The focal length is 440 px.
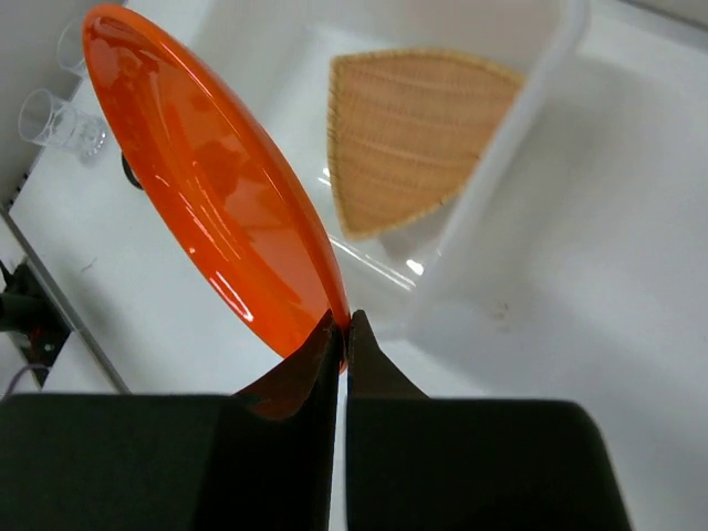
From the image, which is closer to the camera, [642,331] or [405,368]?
[642,331]

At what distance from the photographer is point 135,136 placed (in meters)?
0.19

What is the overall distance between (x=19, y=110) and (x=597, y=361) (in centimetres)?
99.2

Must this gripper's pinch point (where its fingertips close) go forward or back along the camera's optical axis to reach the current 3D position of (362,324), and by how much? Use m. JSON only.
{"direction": "back", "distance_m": 0.024}

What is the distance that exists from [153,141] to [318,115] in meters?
0.37

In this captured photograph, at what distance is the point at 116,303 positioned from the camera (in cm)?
64.6

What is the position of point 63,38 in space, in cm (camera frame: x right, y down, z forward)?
(-52.7, -39.4, 75.4)

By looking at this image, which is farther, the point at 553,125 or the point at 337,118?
the point at 337,118

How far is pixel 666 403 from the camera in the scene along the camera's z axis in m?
0.36

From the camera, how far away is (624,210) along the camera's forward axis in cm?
38.8

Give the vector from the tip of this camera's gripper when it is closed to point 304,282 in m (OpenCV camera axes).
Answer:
(-0.019, -0.010, 0.036)

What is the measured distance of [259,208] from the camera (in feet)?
0.61

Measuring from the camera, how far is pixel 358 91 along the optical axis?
48.8 cm

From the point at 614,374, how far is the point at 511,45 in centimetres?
30.4

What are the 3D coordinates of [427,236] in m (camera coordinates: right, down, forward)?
(0.067, -0.028, 0.459)

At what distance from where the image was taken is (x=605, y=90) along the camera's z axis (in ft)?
1.34

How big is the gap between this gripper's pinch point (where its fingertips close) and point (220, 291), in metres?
0.10

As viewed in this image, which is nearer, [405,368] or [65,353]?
[405,368]

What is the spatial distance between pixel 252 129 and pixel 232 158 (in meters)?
0.07

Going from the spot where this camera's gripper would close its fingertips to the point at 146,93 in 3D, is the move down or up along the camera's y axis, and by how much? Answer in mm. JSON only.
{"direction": "up", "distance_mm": 88}

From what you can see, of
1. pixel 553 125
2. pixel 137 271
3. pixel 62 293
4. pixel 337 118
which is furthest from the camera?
pixel 62 293

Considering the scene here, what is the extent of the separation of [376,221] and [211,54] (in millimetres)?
406

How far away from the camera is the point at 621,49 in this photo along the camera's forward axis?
1.336 feet

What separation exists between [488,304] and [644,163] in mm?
189

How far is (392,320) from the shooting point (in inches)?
18.27

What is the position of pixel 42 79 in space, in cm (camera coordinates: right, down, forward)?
(-58.1, -33.1, 77.6)

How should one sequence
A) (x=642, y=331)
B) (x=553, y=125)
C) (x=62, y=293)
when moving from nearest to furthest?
(x=642, y=331) → (x=553, y=125) → (x=62, y=293)
